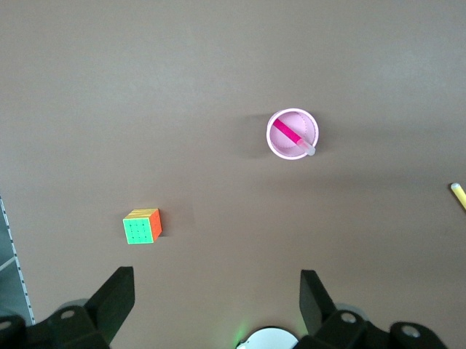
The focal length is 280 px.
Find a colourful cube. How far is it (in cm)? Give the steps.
Location: (143, 227)
Edges: (124, 227), (160, 225)
Span in the image = √((160 - 124)² + (227 - 225)²) = 36 px
Actual span ≈ 7.8 cm
Depth = focal length × actual span / span in the image = 280 × 7.8 / 36 = 60.7 cm
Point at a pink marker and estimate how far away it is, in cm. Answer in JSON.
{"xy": [285, 130], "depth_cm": 53.9}
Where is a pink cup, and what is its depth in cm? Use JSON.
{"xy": [295, 118], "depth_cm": 58.0}
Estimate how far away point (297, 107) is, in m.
0.58
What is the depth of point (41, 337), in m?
0.10
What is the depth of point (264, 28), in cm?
54.4
